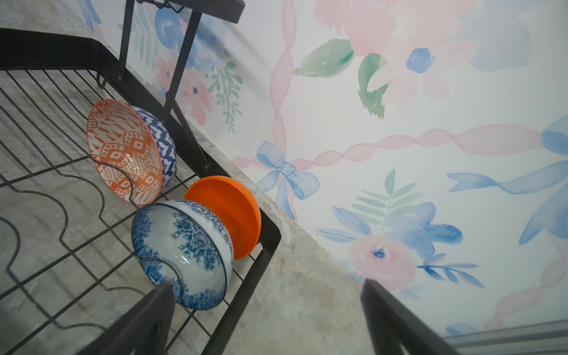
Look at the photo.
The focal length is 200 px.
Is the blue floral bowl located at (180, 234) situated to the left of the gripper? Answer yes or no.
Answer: Yes.
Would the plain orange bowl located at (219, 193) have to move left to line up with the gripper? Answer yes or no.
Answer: No.
